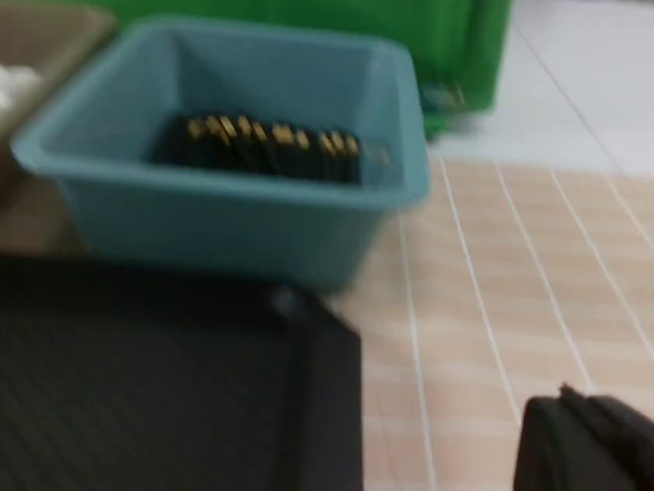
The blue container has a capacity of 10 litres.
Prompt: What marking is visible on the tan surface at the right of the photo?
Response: The tan surface is marked with thin white lines.

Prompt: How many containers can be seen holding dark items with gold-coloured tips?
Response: One container

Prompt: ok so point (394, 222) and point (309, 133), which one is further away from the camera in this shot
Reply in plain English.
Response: Of point (394, 222) and point (309, 133), the one sitting further away is point (309, 133).

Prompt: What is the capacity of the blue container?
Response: The blue container has a capacity of 10 litres.

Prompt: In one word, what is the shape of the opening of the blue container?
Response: Rectangular

